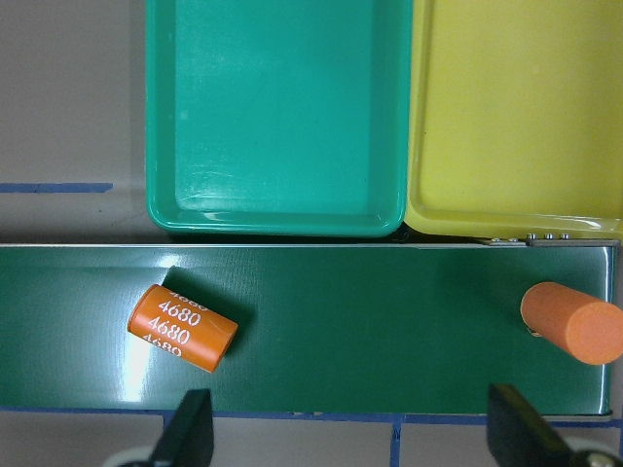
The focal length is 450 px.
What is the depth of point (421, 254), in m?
0.39
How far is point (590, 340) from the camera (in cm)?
32.9
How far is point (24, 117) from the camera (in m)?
0.47
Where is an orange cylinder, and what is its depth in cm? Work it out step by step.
Location: (178, 325)
Endpoints: (136, 304), (226, 349)
Apparent size = √((226 − 136)² + (349 − 304)²) = 101 px
Actual size ≈ 8.3 cm
Depth = focal length × actual size ÷ apparent size = 450 × 8.3 ÷ 101 = 37.0 cm
